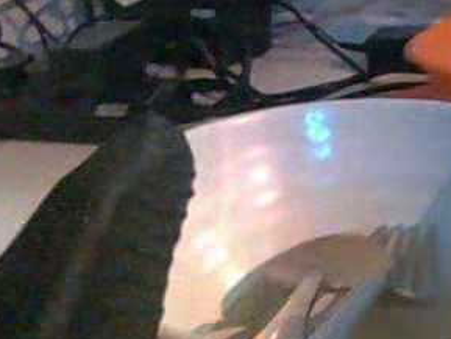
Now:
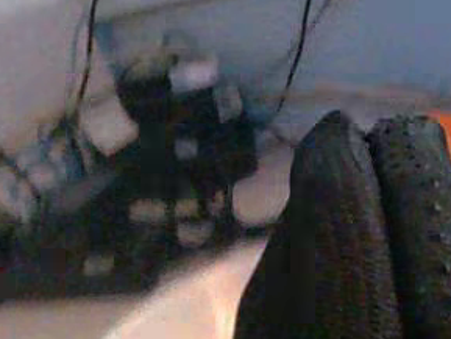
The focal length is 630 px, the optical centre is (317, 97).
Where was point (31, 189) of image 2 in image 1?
[41, 33]
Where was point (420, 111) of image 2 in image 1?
[450, 10]
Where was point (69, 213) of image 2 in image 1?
[89, 50]
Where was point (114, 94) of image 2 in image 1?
out of view
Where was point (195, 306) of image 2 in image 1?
[226, 143]
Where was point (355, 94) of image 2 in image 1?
out of view
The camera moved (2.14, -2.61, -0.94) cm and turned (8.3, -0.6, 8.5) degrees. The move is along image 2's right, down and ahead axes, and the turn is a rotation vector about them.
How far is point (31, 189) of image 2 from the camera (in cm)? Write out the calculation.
Same point in image 1: (41, 33)
Lens distortion: small
Corrected for the turn = (41, 33) rotated by (-8.3, 0.6, -8.5) degrees = (49, 165)
Disparity in y = 165 − 189 = -24 px
Pixels from centre = 165 − 97 = 68 px
Depth = (focal length × move down − pixels from centre × move ahead) ÷ disparity = (630 × (-2.61) − 68 × (-0.94)) ÷ (-24) = (-1644.3 − (-63.92)) ÷ (-24) = -1580.38 ÷ (-24) = 65.8 cm
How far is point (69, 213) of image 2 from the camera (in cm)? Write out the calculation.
Same point in image 1: (89, 50)
Lens distortion: small
Corrected for the turn = (89, 50) rotated by (-8.3, 0.6, -8.5) degrees = (98, 175)
Disparity in y = 175 − 213 = -38 px
Pixels from centre = 175 − 97 = 78 px
Depth = (focal length × move down − pixels from centre × move ahead) ÷ disparity = (630 × (-2.61) − 78 × (-0.94)) ÷ (-38) = (-1644.3 − (-73.32)) ÷ (-38) = -1570.98 ÷ (-38) = 41.3 cm
